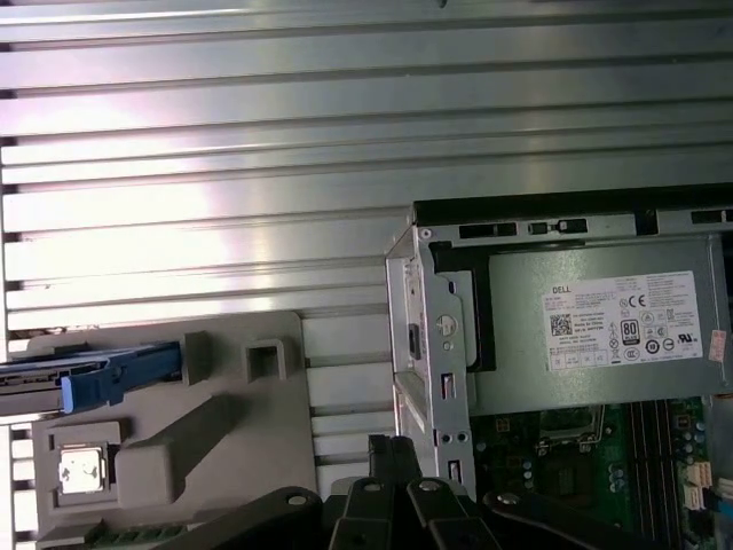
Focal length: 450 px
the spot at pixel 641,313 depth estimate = 9in
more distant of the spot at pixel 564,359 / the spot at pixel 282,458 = the spot at pixel 282,458
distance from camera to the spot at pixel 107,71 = 15in
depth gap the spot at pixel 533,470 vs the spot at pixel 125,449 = 5in
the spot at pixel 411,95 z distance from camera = 15in
